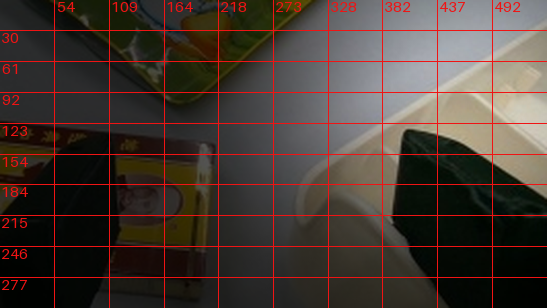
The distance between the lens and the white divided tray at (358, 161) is 169 mm.
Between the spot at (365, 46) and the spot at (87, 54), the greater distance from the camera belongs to the spot at (365, 46).
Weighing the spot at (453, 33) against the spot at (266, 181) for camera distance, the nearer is the spot at (266, 181).
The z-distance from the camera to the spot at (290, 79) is 249 mm.
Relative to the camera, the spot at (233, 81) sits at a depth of 240 mm.
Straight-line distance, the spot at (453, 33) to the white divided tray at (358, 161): 172 mm.
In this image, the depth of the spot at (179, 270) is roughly 155 mm.
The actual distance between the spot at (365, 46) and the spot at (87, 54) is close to 162 mm.
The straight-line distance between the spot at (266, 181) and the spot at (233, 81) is 63 mm.
